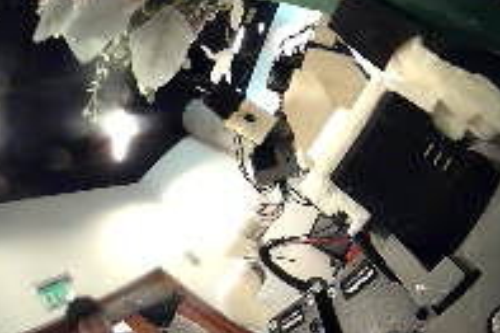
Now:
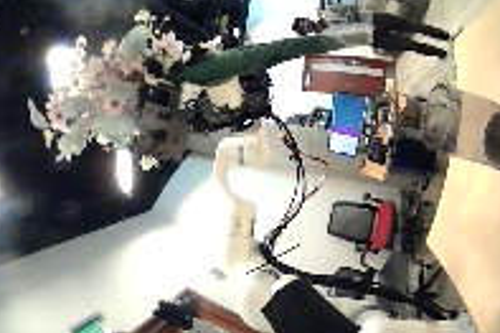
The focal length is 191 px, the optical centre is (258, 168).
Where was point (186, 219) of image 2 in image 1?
[171, 200]
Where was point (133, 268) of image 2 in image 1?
[110, 236]
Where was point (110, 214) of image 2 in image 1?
[97, 179]
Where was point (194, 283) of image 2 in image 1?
[167, 263]
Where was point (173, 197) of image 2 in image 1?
[161, 175]
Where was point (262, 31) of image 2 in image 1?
[285, 32]
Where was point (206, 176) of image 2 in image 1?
[198, 160]
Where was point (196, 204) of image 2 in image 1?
[184, 186]
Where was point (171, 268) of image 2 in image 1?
[148, 244]
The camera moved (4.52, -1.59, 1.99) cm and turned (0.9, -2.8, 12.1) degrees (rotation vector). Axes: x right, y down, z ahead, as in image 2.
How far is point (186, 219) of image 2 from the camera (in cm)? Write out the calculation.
In image 1: (171, 200)
Lens distortion: small
Corrected for the turn = (171, 200) rotated by (-0.9, 2.8, -12.1) degrees = (190, 219)
Parallax in x = 190 − 186 = 4 px, too small to triangulate
Depth by eye ≈ 260.2 cm
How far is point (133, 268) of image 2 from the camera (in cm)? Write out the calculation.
In image 1: (110, 236)
Lens distortion: too large to triangulate
Depth by eye ≈ 169.7 cm
